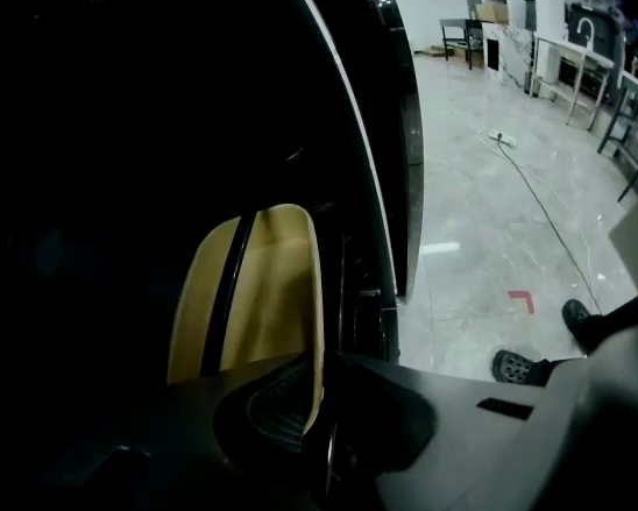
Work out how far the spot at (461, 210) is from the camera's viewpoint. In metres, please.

0.736m

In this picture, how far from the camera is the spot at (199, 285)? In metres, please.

0.131m

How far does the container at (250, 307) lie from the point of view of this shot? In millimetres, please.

134mm

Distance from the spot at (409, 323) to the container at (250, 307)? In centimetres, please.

71.9cm

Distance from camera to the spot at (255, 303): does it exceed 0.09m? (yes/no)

yes

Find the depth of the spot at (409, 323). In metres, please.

0.656m

